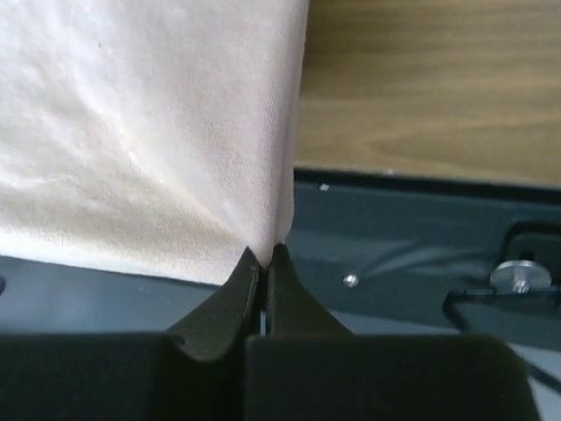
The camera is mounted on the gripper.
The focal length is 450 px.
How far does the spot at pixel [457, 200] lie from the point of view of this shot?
About 0.223 metres from the camera.

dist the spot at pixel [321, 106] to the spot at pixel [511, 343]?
0.211 metres

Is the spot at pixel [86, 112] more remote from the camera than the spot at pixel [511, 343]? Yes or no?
No.

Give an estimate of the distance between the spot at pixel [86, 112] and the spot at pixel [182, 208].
I get 0.063 metres.

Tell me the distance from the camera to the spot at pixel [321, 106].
It's roughly 0.203 metres from the lens.

